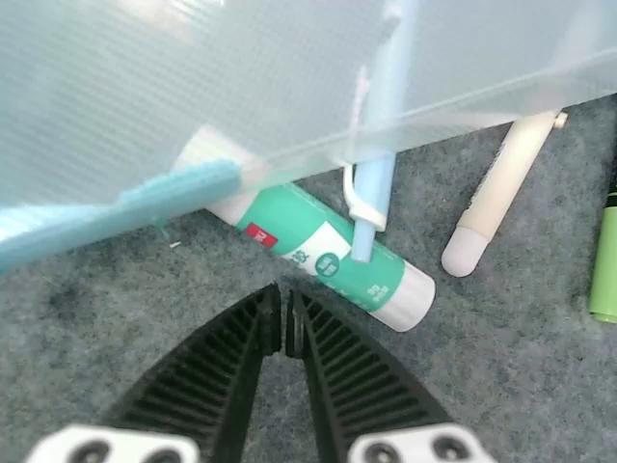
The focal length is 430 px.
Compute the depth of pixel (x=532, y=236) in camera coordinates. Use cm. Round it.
Close to 15 cm.
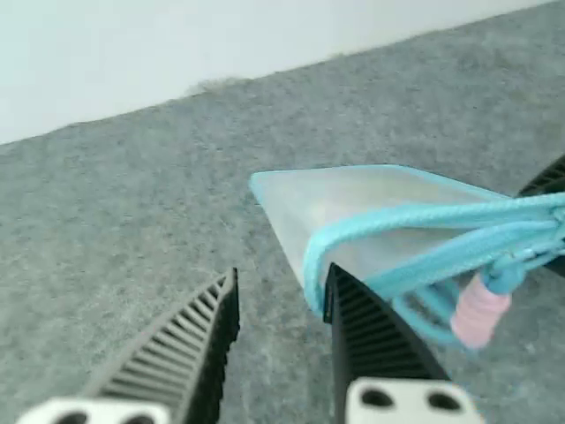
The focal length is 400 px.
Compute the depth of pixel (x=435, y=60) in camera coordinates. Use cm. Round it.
Close to 35 cm.
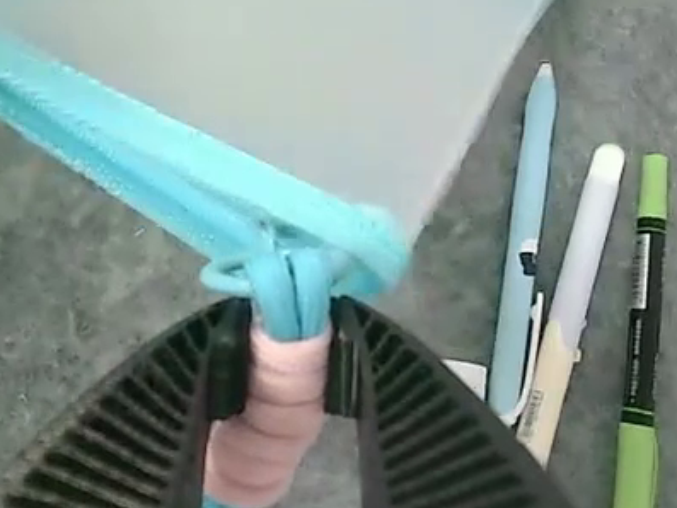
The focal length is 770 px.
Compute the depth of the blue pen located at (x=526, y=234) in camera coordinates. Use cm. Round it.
Close to 28 cm.
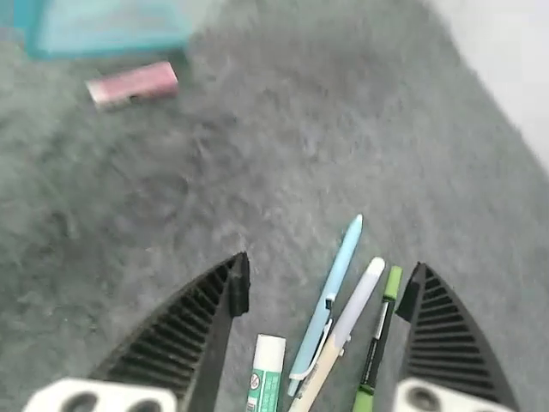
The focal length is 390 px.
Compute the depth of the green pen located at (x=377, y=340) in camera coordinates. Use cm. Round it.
Close to 30 cm.
